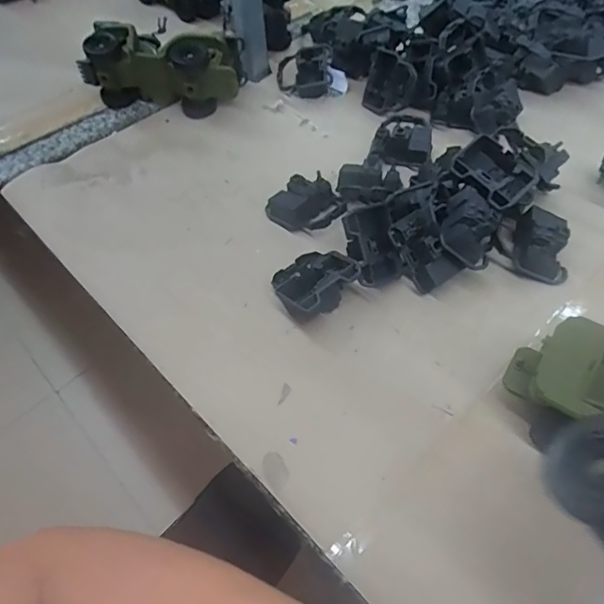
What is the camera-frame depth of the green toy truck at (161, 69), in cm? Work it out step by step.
Opposite edges: (76, 61), (241, 82)
Actual span parallel to the image plane ≈ 21.7 cm
Span in pixels = √((241 − 76)² + (82 − 61)²) = 166 px
Focal length ≈ 510 px
Distance from the camera = focal length × actual span ÷ span in pixels = 510 × 21.7 ÷ 166 = 66.7 cm
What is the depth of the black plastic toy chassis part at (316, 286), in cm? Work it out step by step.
Opposite edges: (286, 310), (356, 261)
Actual span parallel to the image plane ≈ 7.6 cm
Span in pixels = √((356 − 286)² + (310 − 261)²) = 85 px
Distance from the camera = focal length × actual span ÷ span in pixels = 510 × 7.6 ÷ 85 = 45.6 cm
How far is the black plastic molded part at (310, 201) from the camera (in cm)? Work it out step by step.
Opposite edges: (277, 224), (328, 181)
Actual span parallel to the image plane ≈ 6.9 cm
Span in pixels = √((328 − 277)² + (224 − 181)²) = 67 px
Distance from the camera = focal length × actual span ÷ span in pixels = 510 × 6.9 ÷ 67 = 52.5 cm
